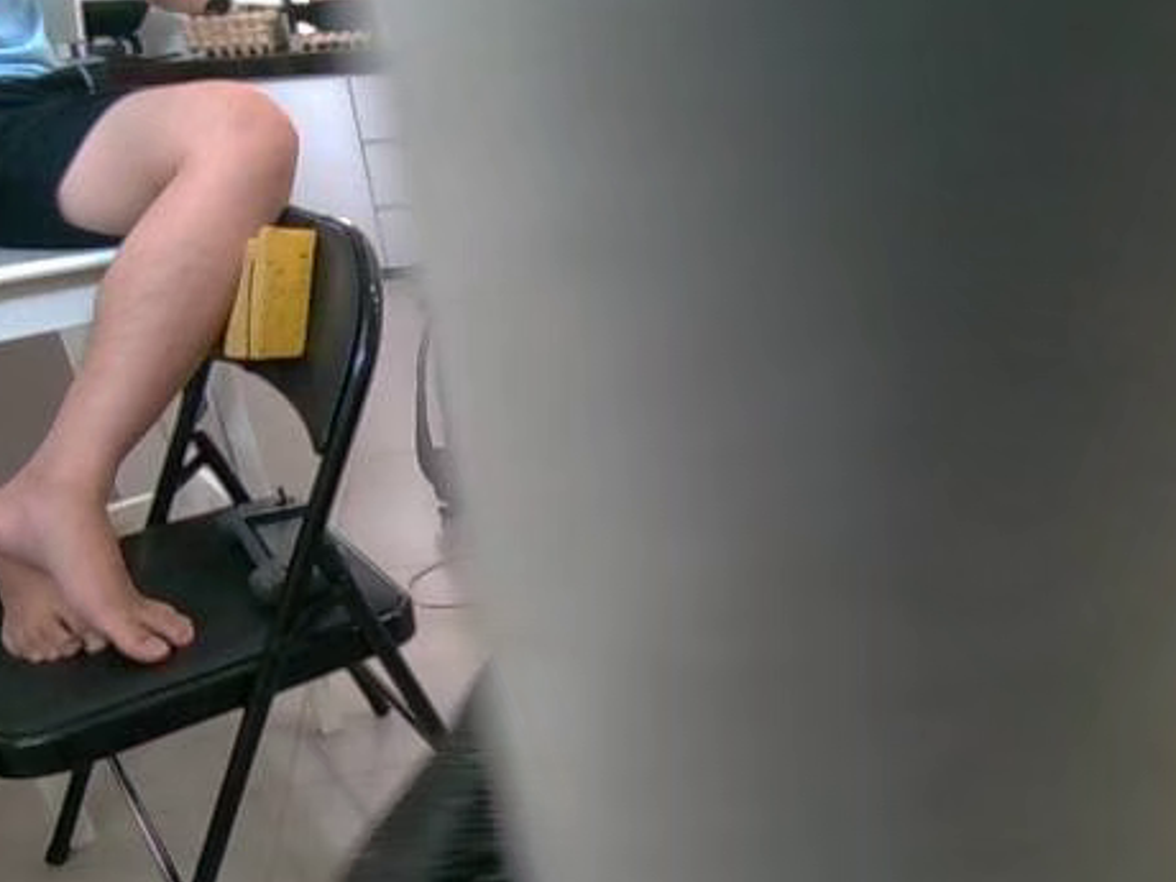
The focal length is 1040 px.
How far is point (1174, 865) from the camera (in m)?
0.06
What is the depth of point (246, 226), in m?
0.87
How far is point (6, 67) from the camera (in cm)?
102.0
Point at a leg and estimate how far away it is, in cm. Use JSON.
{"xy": [185, 167], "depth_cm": 87.0}
